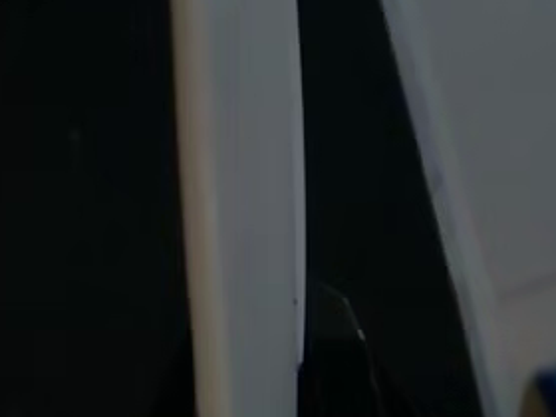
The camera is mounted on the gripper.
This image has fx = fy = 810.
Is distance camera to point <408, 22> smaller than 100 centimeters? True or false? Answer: true
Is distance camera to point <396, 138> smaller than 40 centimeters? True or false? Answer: false
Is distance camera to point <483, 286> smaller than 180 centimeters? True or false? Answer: true
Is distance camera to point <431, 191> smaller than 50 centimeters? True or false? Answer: false
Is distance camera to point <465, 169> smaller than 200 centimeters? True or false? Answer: true
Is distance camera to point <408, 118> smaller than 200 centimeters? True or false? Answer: true
